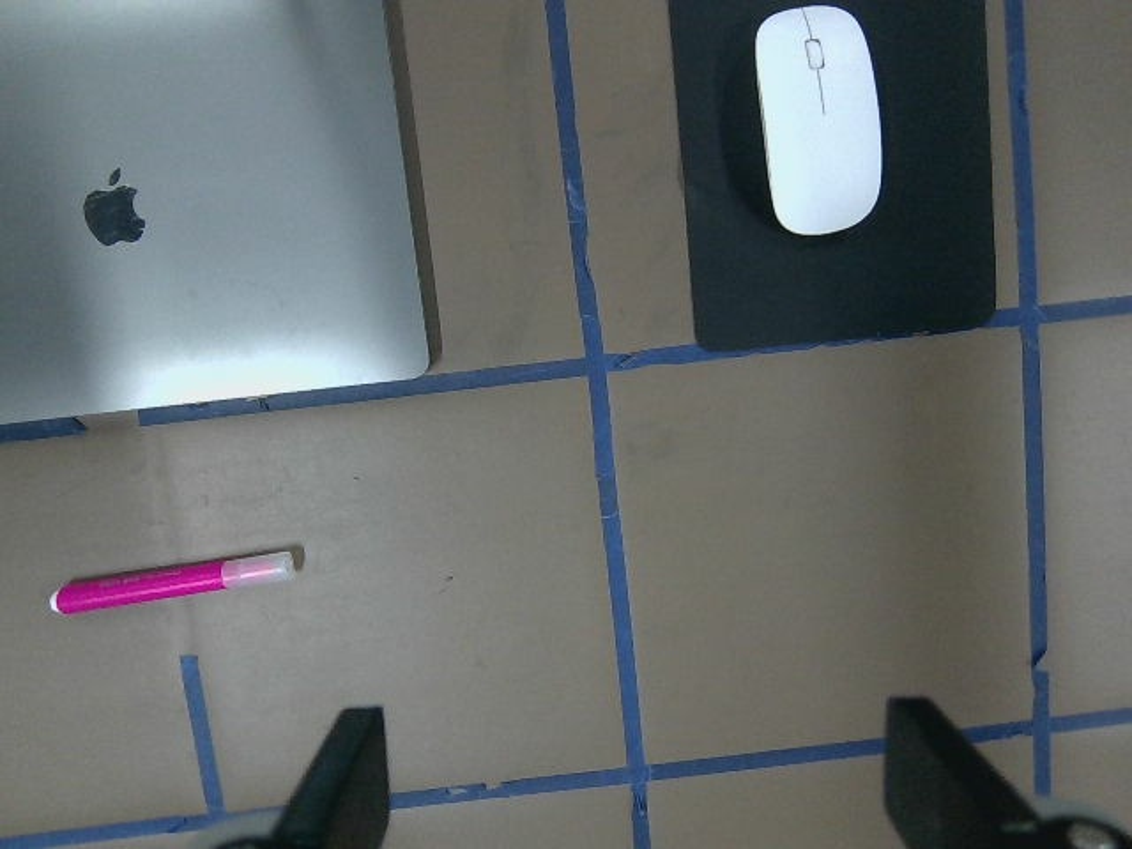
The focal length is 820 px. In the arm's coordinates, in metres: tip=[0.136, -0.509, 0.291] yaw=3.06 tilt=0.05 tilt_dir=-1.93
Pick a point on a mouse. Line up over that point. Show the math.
Mouse: at (816, 78)
Going straight down, the gripper lands at: (586, 493)
Gap right in the image ≈ 0.117 m
Gap up in the image ≈ 0.209 m
Image right, in the arm's axes = (cos(yaw), sin(yaw)) = (cos(3.06), sin(3.06)) = (-0.997, 0.082)
Image up, in the arm's axes = (-sin(yaw), cos(yaw)) = (-0.082, -0.997)
Move = gap right * image right + gap up * image up = 0.117 * (-0.997, 0.082) + 0.209 * (-0.082, -0.997) = (-0.134, -0.199) m
Goal = tip + move = (0.136, -0.509) + (-0.134, -0.199) = (0.002, -0.708) m
Distance to move = sqrt((-0.134)^2 + (-0.199)^2) = 0.240 m
Lined up to begin with (within 0.02 m)? 0.240 >= 0.02, so no
